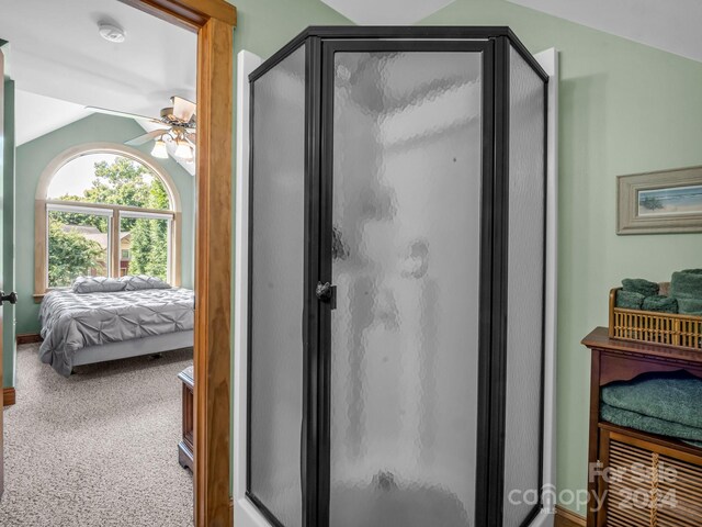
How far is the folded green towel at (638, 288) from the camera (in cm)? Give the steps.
Endpoints: (621, 281), (659, 291)
True span ≈ 12.9 cm
Span in the image = √((659 − 621)² + (291 − 281)²) = 39 px
Focal length ≈ 370 px
Distance = focal length × true span ÷ span in the image = 370 × 12.9 ÷ 39 = 122.4 cm
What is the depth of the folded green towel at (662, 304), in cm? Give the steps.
Endpoints: (642, 302), (677, 305)
True span ≈ 10.8 cm
Span in the image = √((677 − 642)² + (305 − 302)²) = 35 px
Distance = focal length × true span ÷ span in the image = 370 × 10.8 ÷ 35 = 114.2 cm
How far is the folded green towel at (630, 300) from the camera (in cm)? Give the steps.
Endpoints: (615, 298), (643, 302)
True span ≈ 9.0 cm
Span in the image = √((643 − 615)² + (302 − 298)²) = 28 px
Distance = focal length × true span ÷ span in the image = 370 × 9.0 ÷ 28 = 118.9 cm
